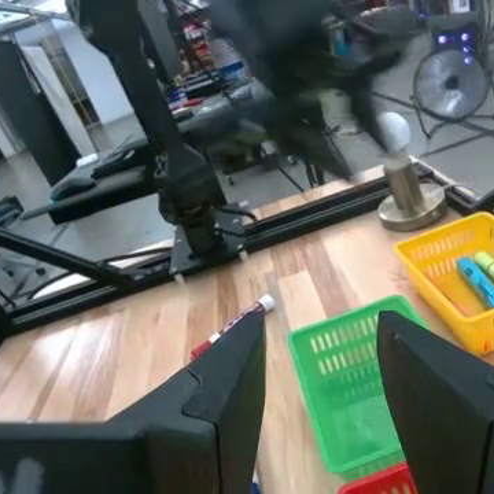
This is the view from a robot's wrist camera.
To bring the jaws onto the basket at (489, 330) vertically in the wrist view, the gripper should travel 0.137 m down.
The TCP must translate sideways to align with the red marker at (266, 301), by 0.026 m left.
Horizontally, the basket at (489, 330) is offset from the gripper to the right.
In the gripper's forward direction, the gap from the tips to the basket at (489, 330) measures 0.227 m.
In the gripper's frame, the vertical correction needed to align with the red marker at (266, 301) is 0.197 m down.
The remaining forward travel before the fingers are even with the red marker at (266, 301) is 0.395 m.
